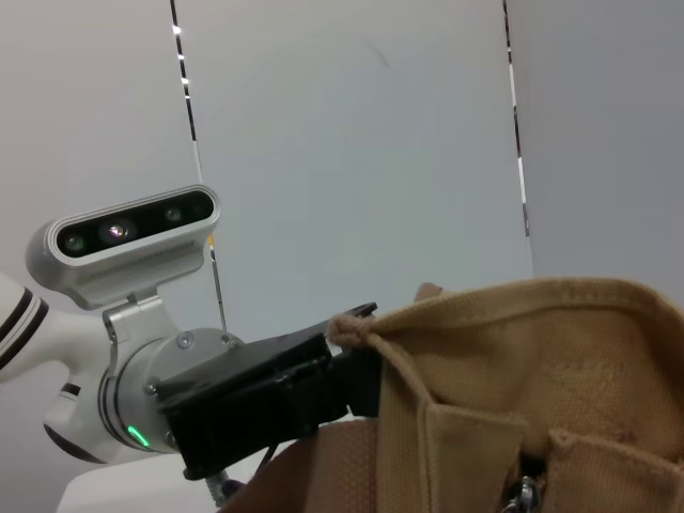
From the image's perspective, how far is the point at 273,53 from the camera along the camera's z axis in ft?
2.47

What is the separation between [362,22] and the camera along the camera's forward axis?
77.8 centimetres

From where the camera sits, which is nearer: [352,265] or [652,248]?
[652,248]

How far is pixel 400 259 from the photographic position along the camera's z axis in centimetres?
81.8

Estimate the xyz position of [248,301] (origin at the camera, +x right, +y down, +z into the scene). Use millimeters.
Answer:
(-121, 52, 773)

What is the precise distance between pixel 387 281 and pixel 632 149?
316 mm

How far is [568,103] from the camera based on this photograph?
74.5 centimetres

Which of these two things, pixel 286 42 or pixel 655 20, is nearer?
pixel 655 20

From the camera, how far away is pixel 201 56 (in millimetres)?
733

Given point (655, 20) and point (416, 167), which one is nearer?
point (655, 20)

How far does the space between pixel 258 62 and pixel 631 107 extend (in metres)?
0.41

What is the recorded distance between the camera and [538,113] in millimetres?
792

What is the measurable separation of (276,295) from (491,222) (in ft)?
0.97

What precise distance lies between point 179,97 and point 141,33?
0.08 m

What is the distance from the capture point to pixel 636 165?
666 mm

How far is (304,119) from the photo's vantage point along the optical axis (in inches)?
30.32

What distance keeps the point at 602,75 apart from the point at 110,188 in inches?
21.41

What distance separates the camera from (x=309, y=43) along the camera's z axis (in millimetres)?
764

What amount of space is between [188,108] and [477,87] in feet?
1.17

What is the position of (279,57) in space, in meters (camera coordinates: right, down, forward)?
(-0.081, -0.234, 0.756)

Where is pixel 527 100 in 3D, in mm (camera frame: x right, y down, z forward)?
(221, -195, 807)
